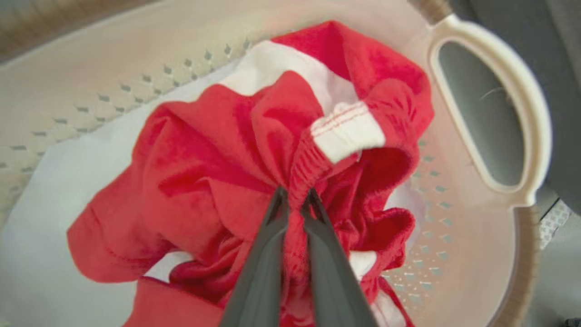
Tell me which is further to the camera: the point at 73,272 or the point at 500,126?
the point at 500,126

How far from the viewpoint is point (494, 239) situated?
0.131 meters

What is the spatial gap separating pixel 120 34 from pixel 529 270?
9.47 inches

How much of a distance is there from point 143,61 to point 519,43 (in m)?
0.378

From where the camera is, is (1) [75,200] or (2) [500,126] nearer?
(1) [75,200]

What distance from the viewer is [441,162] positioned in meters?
0.151

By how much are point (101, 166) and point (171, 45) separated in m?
0.088

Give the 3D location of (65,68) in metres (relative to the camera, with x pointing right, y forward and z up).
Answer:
(-0.106, 0.098, 0.049)

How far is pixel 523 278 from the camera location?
0.114 metres

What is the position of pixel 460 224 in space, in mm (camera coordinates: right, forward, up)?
(117, 150, -35)

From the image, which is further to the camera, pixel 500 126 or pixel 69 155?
pixel 500 126

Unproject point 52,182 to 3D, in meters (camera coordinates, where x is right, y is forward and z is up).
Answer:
(-0.146, 0.129, -0.005)

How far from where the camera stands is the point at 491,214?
132mm

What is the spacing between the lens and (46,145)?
0.126 metres

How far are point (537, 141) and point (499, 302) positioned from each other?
9.0cm

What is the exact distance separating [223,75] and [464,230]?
0.196m

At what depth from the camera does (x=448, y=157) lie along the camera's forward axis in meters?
0.144

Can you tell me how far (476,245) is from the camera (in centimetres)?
14.0

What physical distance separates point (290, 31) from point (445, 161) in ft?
0.448

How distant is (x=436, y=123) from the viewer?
141mm

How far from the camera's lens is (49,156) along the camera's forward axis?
0.421ft
